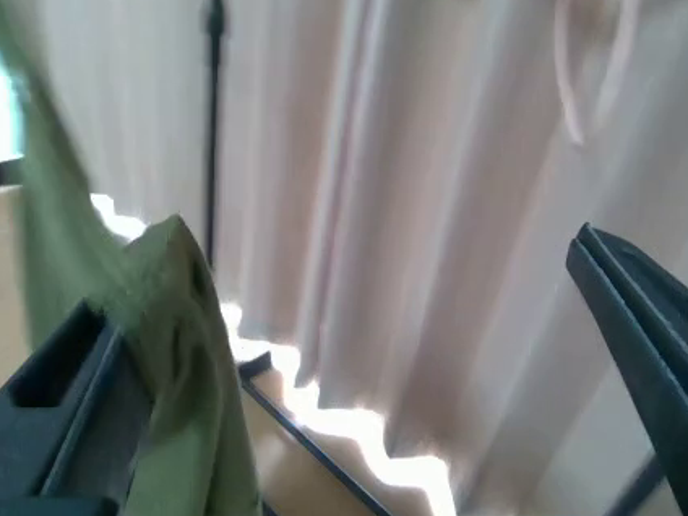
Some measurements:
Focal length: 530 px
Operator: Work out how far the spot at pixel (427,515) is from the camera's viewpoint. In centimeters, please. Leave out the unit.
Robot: 96.4
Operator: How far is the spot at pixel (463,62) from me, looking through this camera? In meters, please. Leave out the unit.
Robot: 0.671
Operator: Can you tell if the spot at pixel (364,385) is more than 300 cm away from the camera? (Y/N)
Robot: N
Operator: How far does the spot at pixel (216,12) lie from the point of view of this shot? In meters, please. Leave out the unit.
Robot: 0.849
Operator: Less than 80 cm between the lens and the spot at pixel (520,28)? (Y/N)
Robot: Y
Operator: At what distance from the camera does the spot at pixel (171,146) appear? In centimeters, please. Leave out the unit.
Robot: 109.9
